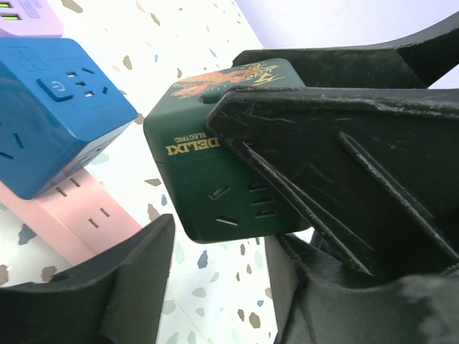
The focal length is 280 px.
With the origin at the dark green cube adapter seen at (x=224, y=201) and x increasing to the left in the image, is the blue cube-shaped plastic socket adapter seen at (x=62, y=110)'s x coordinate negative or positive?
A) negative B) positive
B

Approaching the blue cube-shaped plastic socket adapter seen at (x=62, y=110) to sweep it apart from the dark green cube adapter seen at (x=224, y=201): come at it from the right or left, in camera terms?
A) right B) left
A

